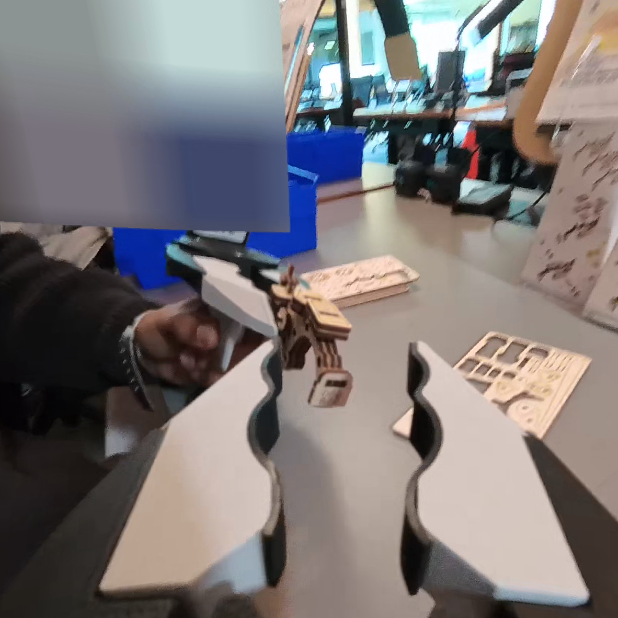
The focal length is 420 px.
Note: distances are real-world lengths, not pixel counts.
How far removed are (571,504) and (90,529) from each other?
8.4cm

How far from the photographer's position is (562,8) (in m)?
0.480

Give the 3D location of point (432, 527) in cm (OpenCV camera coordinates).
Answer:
(2.1, 3.7, 6.4)

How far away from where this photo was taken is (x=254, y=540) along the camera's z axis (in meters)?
0.064

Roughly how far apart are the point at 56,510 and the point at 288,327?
0.583 feet

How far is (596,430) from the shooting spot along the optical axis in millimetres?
263

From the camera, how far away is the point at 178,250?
11.73 inches

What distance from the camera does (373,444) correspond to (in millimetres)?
285

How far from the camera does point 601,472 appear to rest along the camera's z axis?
23.2 cm

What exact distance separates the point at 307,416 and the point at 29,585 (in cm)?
27.3

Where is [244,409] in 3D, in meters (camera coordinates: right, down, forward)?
(-0.015, 0.025, 0.098)

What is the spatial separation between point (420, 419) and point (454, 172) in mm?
816

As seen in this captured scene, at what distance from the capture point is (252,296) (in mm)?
229

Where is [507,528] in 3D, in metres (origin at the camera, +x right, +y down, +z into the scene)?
(0.034, 0.037, 0.063)

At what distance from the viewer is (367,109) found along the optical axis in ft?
11.247

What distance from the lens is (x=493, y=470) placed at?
7.5 cm
